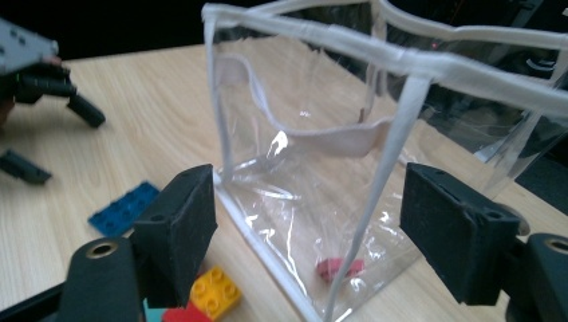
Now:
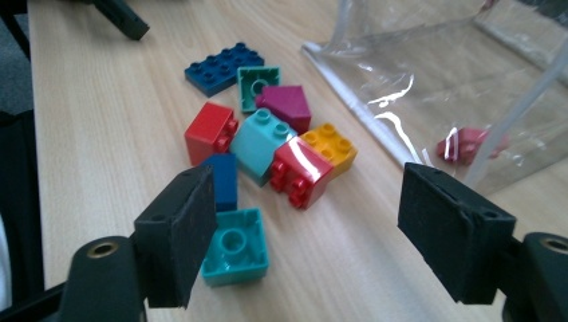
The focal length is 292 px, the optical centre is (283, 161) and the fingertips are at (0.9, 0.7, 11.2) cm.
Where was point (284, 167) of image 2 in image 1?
out of view
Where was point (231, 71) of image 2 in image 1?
[133, 215]
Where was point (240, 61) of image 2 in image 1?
[143, 203]
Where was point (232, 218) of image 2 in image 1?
out of view
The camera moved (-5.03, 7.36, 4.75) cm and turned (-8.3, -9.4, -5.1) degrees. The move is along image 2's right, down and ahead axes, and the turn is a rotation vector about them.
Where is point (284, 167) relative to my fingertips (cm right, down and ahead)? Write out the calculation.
In image 1: out of view, so can't triangulate
Depth ≈ 17.0 cm
Right of the camera = (x - centre x) * depth / focal length = (284 - 283) * 17.0 / 292 = 0.1 cm
Down from the camera = (y - centre y) * depth / focal length = (167 - 161) * 17.0 / 292 = 0.3 cm
From the fingertips = (right, down, depth) - fingertips = (0.1, 0.3, 17.0) - (0.9, 0.7, 11.2) = (-0.8, -0.4, 5.8) cm
Between the fingers? no
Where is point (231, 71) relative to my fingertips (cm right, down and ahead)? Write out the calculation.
In image 1: (133, 215)
Lens distortion: small
With the camera's turn undone = (133, 215) rotated by (8.3, 9.4, 5.1) degrees = (189, 160)
Parallax in y = 160 - 71 = 89 px
Pixels from centre = 160 - 161 = -1 px
Depth = (focal length * move down - pixels from centre * move ahead) / parallax = (292 * 7.36 - (-1) * 4.75) / 89 = (2149.12 - (-4.75)) / 89 = 2153.87 / 89 = 24.2 cm
Right of the camera = (x - centre x) * depth / focal length = (231 - 283) * 24.2 / 292 = -4.3 cm
Down from the camera = (y - centre y) * depth / focal length = (71 - 161) * 24.2 / 292 = -7.5 cm
From the fingertips = (right, down, depth) - fingertips = (-4.3, -7.5, 24.2) - (0.9, 0.7, 11.2) = (-5.2, -8.2, 13.0) cm
Between the fingers? no
